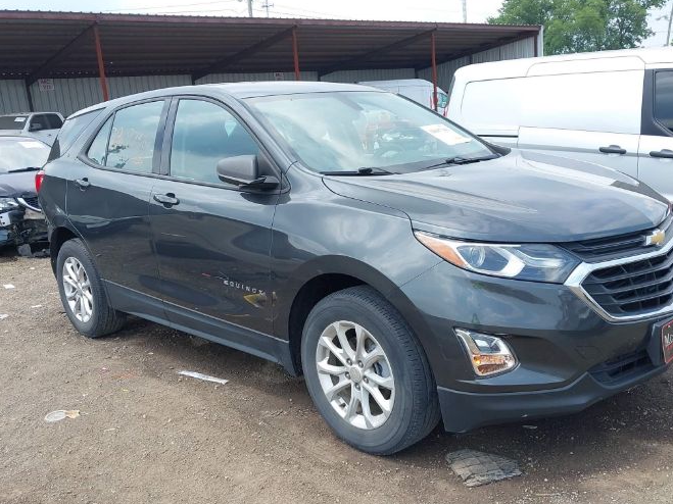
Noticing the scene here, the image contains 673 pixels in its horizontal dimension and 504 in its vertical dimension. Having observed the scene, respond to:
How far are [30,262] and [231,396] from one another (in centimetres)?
543

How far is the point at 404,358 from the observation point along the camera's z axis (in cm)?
314

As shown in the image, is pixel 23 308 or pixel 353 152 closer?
pixel 353 152

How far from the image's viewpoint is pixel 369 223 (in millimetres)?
3306

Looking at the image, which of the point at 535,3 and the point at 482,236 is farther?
the point at 535,3

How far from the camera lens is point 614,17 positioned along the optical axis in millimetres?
73372

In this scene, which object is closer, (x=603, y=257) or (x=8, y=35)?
(x=603, y=257)

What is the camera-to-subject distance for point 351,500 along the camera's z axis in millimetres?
3119

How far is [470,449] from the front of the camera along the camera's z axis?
11.4 ft

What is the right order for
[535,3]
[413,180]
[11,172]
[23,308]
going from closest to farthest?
[413,180] < [23,308] < [11,172] < [535,3]

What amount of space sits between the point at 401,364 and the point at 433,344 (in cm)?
19

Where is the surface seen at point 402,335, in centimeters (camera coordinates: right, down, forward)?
(28, 35, 315)

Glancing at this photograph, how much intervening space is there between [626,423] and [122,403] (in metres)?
2.77

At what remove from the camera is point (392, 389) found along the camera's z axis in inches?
128

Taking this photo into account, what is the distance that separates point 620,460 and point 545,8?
253 feet

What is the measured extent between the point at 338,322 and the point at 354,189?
63 centimetres

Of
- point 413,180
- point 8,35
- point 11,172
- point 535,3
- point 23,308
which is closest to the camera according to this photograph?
point 413,180

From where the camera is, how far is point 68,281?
221 inches

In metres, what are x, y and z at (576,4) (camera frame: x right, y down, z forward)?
(22.52, -23.21, 70.85)

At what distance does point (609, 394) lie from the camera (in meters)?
3.09

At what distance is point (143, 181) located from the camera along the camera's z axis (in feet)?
15.1

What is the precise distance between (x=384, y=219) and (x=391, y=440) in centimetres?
98

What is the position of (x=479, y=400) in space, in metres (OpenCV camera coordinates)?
(0.58, 0.61, 3.02)
